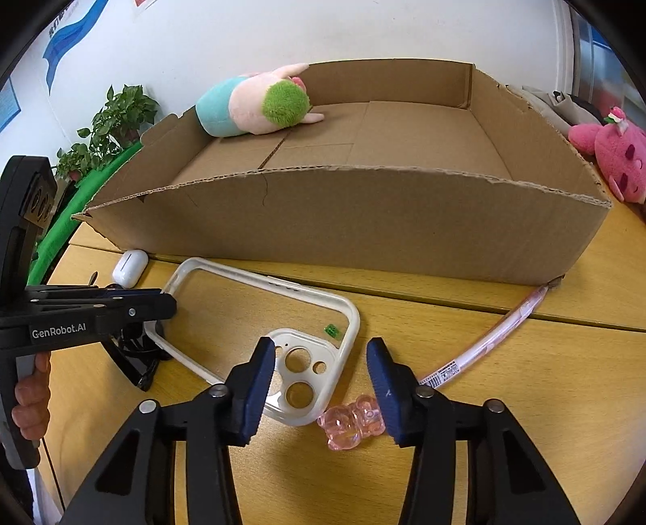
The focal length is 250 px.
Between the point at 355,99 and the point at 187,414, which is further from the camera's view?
the point at 355,99

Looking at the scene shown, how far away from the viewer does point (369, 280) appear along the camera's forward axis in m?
0.149

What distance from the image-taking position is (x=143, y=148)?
247mm

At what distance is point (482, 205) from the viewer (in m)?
0.082

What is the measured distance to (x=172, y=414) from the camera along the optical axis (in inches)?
2.56

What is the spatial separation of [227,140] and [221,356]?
0.343m

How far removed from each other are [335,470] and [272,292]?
113 millimetres

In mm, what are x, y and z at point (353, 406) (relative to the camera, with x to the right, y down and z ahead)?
(16, 61, 104)

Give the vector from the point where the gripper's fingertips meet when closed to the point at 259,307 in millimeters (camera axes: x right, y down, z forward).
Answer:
(-40, -17, 26)

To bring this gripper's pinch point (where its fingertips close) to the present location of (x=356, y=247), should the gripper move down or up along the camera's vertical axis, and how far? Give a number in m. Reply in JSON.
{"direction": "up", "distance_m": 0.052}

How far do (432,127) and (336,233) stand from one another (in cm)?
24.4

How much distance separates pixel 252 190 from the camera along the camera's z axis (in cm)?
10.5

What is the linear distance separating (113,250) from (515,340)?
1.445ft

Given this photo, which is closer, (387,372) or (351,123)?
(387,372)

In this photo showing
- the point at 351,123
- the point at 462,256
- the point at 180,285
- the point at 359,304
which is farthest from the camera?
the point at 351,123

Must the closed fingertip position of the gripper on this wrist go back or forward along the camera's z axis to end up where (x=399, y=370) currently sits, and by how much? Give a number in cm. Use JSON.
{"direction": "back", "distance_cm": 4.1}

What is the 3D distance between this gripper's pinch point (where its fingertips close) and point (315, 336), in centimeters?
0.9

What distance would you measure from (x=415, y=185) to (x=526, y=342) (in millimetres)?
116

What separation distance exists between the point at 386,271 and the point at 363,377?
65 millimetres

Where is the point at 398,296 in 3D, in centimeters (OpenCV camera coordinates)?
(4.7, 1.1, 14.1)

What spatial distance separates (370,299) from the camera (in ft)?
0.470

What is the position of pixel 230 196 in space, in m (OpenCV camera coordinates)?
(-0.043, -0.039, 0.112)

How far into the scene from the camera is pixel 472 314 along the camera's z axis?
0.405 feet

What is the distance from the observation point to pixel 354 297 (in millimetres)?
146

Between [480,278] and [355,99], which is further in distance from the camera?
[355,99]

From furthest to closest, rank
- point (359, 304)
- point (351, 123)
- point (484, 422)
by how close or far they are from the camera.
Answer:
point (351, 123)
point (359, 304)
point (484, 422)

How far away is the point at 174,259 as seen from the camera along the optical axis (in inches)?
7.87
